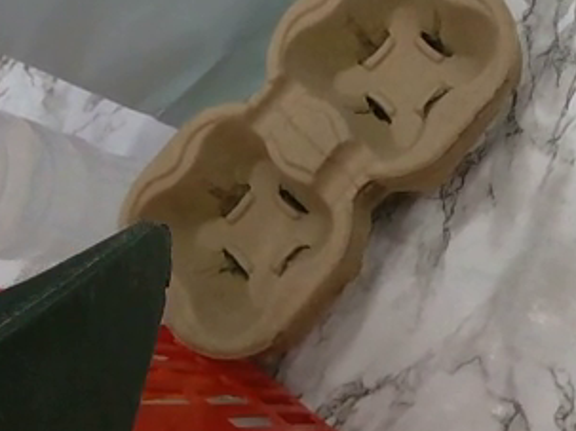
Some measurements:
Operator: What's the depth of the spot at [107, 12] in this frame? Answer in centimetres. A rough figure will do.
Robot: 33 cm
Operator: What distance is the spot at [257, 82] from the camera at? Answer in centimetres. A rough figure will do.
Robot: 42 cm
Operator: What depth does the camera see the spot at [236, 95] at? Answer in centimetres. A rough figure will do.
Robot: 42 cm
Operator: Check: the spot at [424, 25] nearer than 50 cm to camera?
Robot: yes
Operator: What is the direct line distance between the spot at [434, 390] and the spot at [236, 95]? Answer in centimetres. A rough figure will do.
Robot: 19 cm
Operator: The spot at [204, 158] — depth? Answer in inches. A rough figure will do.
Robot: 15 in
